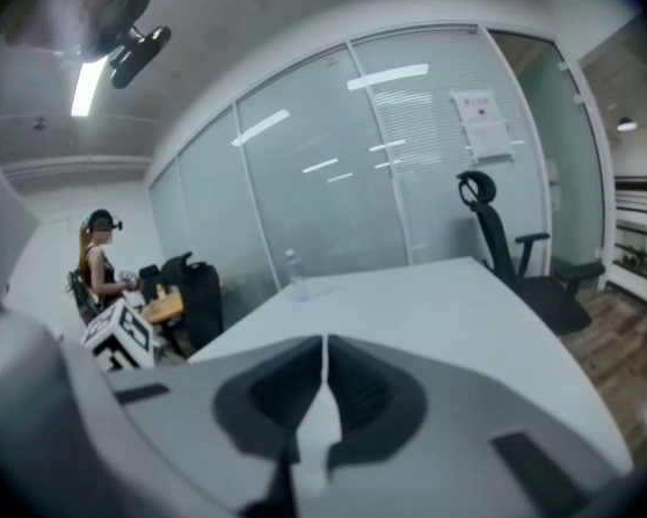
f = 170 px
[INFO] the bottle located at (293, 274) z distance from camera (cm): 73.8
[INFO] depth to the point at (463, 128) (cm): 73.5
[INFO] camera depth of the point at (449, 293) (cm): 50.0
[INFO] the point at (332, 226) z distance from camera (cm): 120.1
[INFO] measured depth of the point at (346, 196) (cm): 111.1
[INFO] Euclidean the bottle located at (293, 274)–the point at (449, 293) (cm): 59.4
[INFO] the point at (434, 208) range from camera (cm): 94.9
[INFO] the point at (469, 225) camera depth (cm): 89.7
